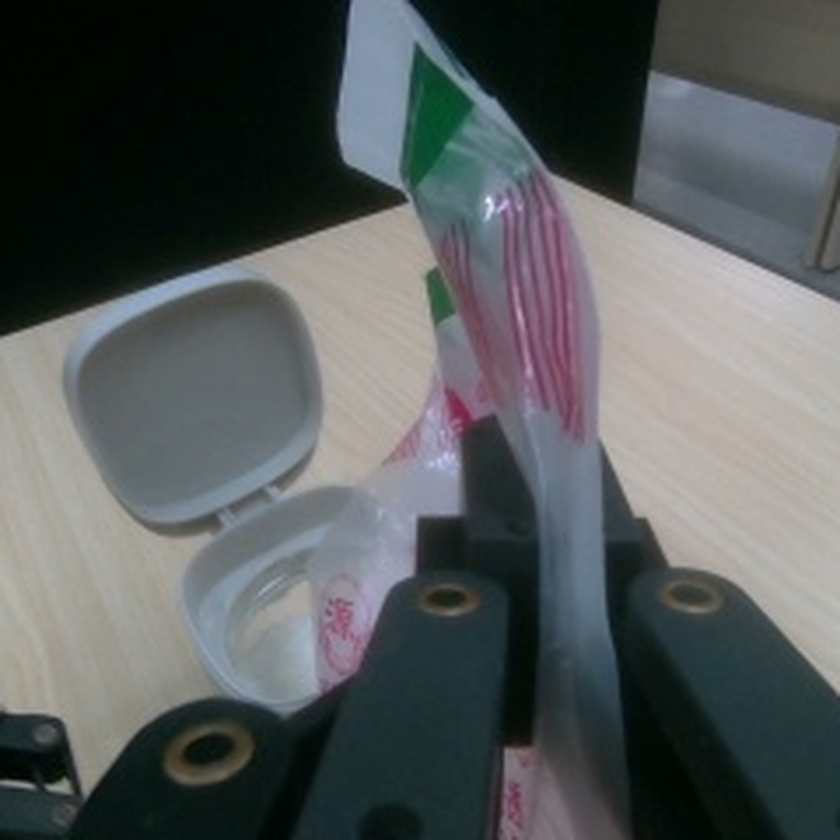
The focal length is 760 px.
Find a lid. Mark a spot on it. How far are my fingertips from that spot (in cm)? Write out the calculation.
Where the fingertips would meet: at (510, 463), depth ~ 11.2 cm
Lid: at (190, 362), depth ~ 22.4 cm
Ahead = object depth - fingertip depth = 22.4 - 11.2 = 11.2 cm
Right of the fingertips ~ -8.5 cm
Down from the fingertips ~ -2.3 cm
Total distance = sqrt(ahead**2 + right**2 + down**2) = sqrt(11.2**2 + (-8.5)**2 + (-2.3)**2) = 14.2 cm
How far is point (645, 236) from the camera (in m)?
0.607
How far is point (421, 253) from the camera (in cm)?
59.5
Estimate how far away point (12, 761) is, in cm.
19.1
